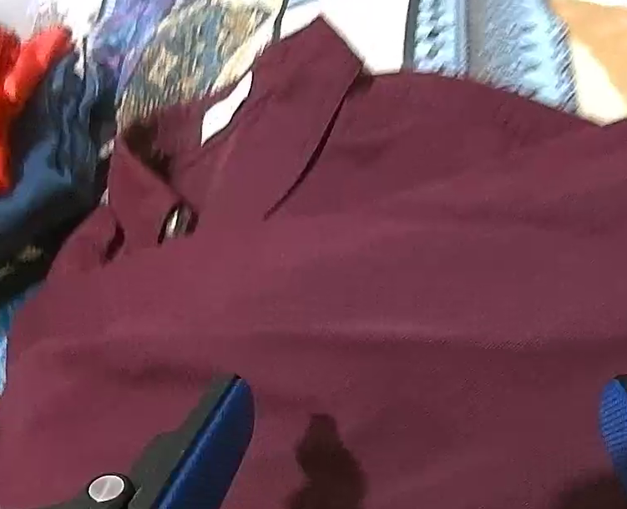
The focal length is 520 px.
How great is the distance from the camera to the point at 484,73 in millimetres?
237

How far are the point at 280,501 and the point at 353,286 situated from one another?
0.078 metres

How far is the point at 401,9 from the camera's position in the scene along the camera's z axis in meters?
0.276

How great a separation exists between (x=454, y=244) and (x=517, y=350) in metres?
0.045

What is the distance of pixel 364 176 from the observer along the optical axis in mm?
227

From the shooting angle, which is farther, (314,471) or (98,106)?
(98,106)

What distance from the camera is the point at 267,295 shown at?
0.656ft

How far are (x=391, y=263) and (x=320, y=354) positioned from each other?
0.132 feet

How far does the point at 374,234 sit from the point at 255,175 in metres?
0.094

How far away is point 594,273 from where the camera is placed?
0.477ft

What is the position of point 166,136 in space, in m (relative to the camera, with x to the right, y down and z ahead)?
(-0.105, -0.081, 0.345)

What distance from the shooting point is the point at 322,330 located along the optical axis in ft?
0.583

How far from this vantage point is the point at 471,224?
0.569 feet

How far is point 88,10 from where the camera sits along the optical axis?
0.620 m

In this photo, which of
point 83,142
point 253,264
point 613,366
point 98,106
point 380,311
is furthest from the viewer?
point 98,106

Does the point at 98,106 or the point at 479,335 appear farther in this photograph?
the point at 98,106

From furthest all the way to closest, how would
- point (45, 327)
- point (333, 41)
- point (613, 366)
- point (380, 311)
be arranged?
point (45, 327), point (333, 41), point (380, 311), point (613, 366)

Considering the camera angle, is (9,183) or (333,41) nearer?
(333,41)

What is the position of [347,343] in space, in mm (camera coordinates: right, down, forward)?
(11, 30, 170)

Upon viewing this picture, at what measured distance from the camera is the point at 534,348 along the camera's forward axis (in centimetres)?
14.2

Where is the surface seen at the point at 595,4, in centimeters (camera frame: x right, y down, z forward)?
(17.6, -16.6, 27.0)

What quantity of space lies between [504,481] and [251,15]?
1.163 ft

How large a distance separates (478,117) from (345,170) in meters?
0.066
